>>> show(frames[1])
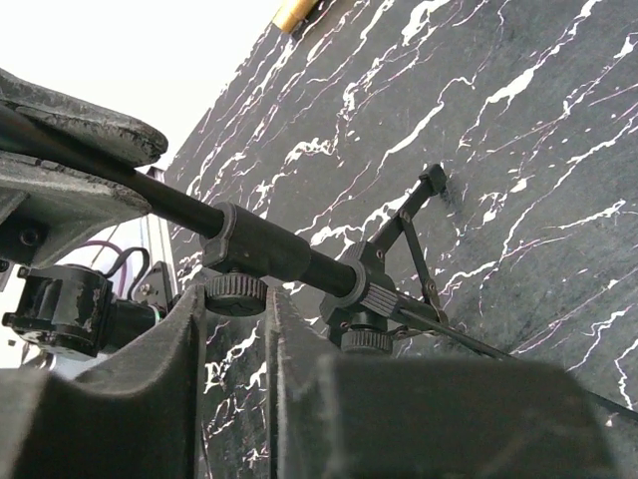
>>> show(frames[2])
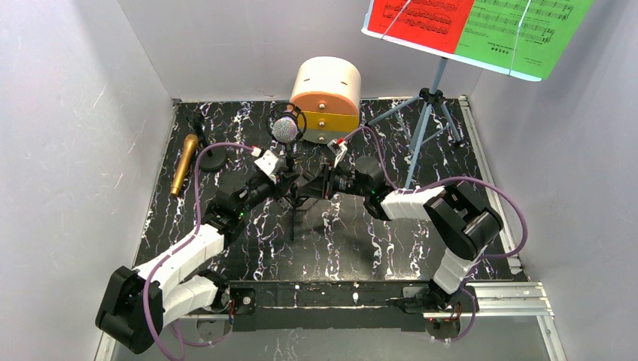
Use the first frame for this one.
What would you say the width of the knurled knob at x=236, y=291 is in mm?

19

